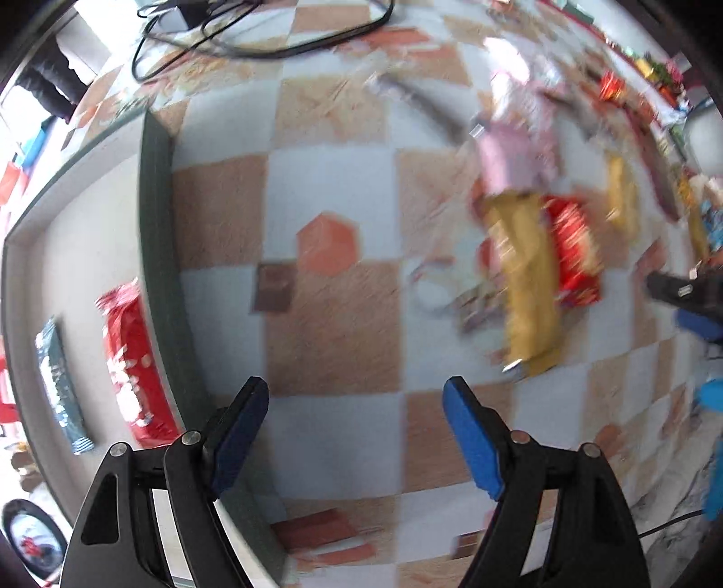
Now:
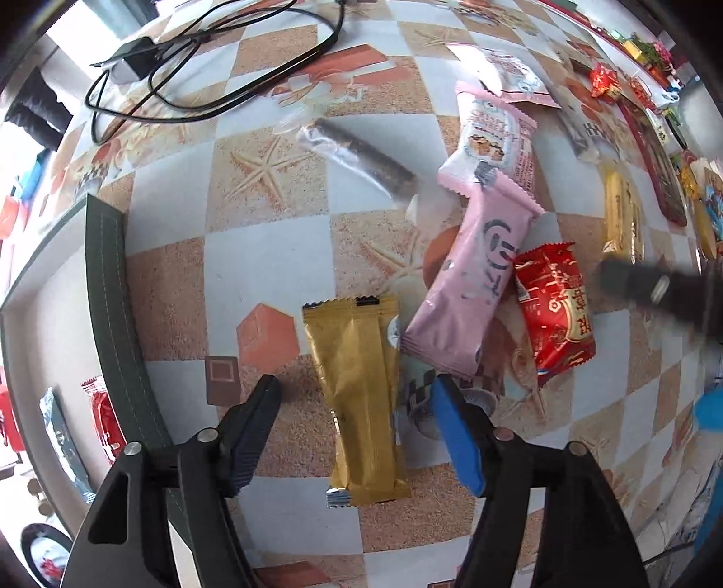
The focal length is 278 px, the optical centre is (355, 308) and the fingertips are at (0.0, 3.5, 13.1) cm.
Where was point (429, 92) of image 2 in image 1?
[468, 70]
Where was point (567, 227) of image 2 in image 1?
[579, 190]
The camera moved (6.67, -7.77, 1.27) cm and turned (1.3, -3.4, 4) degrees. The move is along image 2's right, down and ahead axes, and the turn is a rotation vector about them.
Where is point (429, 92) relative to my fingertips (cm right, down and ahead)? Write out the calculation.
Same point in image 1: (468, 70)
Lens distortion: too large to triangulate
Depth by eye ≈ 13.0 cm
Right of the camera ≈ 4.5 cm
Down from the camera ≈ -13.4 cm
From the fingertips = (right, down, depth) − fingertips = (4.5, -13.4, 13.0) − (0.0, 3.5, 13.1) = (4.5, -16.9, -0.1) cm
Between the fingers? no
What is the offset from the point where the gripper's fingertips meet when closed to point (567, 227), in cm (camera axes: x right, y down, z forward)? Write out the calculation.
Same point in image 1: (579, 190)
Lens distortion: too large to triangulate
Depth by eye ≈ 12.7 cm
Right of the camera ≈ 12.8 cm
Down from the camera ≈ -4.9 cm
From the fingertips = (right, down, depth) − fingertips = (12.8, -4.9, 12.7) − (0.0, 3.5, 13.1) = (12.8, -8.4, -0.4) cm
Between the fingers? no
